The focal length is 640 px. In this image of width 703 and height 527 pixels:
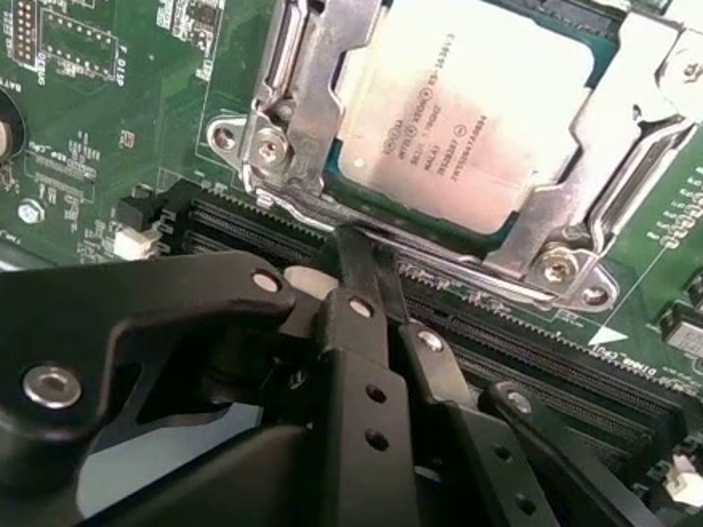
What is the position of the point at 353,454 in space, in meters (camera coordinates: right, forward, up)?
(0.000, 0.076, -0.023)

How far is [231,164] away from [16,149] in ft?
0.21

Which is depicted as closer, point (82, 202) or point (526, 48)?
point (526, 48)

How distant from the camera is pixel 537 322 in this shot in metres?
0.16

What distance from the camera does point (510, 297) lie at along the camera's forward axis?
15.7 cm

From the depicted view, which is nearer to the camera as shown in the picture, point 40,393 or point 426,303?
point 40,393

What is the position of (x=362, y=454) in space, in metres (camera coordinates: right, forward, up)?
(0.001, 0.077, -0.024)

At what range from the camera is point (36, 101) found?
0.16m

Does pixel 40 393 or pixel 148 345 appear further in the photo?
pixel 148 345

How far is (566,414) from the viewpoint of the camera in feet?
0.55

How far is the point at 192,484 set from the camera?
0.07 meters

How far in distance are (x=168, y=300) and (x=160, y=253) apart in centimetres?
7.4

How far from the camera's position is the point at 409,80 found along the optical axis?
12.9cm

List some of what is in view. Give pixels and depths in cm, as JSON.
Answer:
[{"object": "green motherboard", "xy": [88, 12], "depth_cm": 14.6}]

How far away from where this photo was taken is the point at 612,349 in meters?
0.16

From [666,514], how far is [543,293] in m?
0.07

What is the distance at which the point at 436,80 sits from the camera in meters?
0.13

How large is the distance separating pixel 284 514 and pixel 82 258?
141 mm
